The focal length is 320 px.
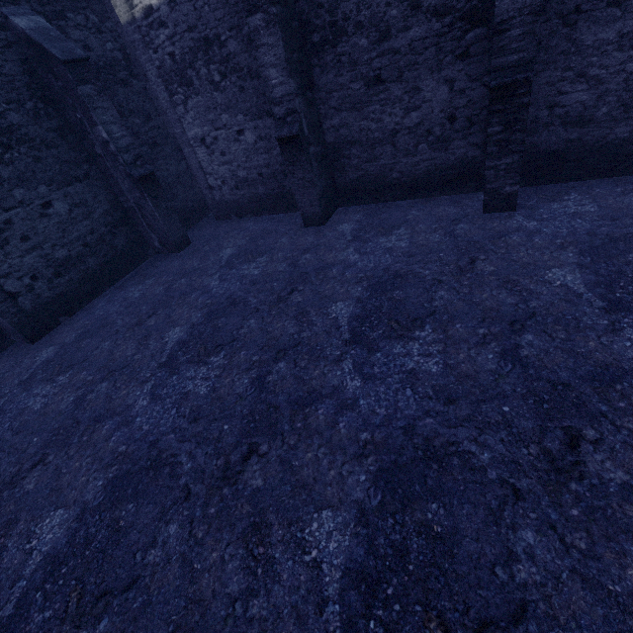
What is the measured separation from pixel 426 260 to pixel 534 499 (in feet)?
13.5

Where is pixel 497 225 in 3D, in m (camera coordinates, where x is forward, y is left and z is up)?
(6.19, -3.53, 1.79)

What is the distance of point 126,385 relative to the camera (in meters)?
5.39

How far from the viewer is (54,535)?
3.62m

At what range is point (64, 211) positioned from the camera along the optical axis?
26.0 feet

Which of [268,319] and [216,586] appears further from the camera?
[268,319]

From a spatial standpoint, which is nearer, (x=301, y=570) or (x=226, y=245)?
(x=301, y=570)

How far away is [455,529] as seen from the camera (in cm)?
269

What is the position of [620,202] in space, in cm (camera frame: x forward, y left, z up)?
(569, -547, 205)

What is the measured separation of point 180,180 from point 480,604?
1242cm

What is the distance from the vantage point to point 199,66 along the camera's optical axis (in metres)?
8.00

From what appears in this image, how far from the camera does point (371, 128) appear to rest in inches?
293

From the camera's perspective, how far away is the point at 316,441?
3.66 metres

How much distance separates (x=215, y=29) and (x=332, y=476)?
9.57m

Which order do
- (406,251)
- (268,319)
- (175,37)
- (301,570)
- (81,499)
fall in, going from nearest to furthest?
(301,570) → (81,499) → (268,319) → (406,251) → (175,37)

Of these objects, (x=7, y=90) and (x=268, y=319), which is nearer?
(x=268, y=319)

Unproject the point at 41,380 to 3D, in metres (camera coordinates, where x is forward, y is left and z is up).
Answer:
(6.22, 5.41, -1.25)

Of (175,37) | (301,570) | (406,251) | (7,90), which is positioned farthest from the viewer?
(175,37)

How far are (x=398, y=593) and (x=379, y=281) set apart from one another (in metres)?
4.36

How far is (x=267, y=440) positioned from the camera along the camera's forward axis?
3836 millimetres

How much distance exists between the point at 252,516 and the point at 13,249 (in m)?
8.08

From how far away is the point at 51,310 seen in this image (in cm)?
780

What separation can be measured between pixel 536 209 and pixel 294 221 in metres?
5.85
